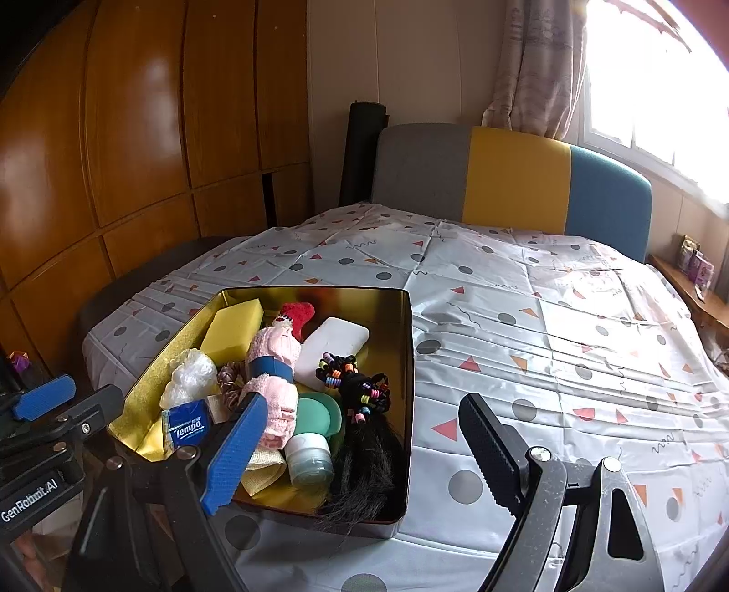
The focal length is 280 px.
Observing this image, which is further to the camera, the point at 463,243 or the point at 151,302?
the point at 463,243

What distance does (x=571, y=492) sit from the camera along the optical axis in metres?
0.05

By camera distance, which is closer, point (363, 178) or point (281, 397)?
point (281, 397)

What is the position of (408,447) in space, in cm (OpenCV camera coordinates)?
(3.1, 8.7, 17.3)

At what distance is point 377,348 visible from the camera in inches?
13.22

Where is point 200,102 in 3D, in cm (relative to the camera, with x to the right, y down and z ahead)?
(-60.6, -80.8, 68.2)

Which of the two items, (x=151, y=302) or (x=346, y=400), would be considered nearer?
(x=346, y=400)

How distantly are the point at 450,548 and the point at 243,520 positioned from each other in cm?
16.1

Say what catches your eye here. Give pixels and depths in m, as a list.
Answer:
- black roll [362,155]: 1.064 m
- red hat [298,316]: 0.334 m
- yellow sponge [233,330]: 0.313 m
- blue Tempo tissue pack [187,428]: 0.206 m
- patterned cloth [547,328]: 0.364 m
- small green-capped bottle [312,458]: 0.185 m

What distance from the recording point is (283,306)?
13.90 inches

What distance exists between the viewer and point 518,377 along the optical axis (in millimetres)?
289

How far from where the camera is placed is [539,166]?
0.71 metres

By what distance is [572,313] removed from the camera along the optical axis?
0.40 meters

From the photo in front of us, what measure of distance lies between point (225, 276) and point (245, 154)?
31.28 inches

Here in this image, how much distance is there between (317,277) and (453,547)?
1.490ft

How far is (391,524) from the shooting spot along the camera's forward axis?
0.13 metres

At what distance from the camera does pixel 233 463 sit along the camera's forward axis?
7.8cm

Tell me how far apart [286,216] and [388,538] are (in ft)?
4.57
